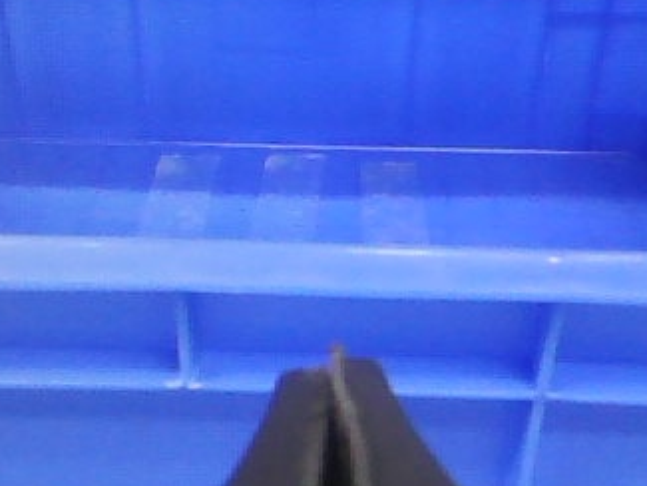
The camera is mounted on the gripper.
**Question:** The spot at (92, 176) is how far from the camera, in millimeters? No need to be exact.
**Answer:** Looks like 490 millimetres.

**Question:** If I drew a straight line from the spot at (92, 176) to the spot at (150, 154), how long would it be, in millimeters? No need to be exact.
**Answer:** I get 33 millimetres.

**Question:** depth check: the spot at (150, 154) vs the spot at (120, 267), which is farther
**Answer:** The spot at (150, 154) is farther.

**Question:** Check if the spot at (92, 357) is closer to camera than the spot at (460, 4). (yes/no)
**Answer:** yes

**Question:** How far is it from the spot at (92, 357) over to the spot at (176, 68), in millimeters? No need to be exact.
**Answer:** Close to 318 millimetres.

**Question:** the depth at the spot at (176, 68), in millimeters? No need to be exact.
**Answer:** I'd say 487 millimetres.

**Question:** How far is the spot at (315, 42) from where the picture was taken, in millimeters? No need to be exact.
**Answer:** Approximately 478 millimetres.

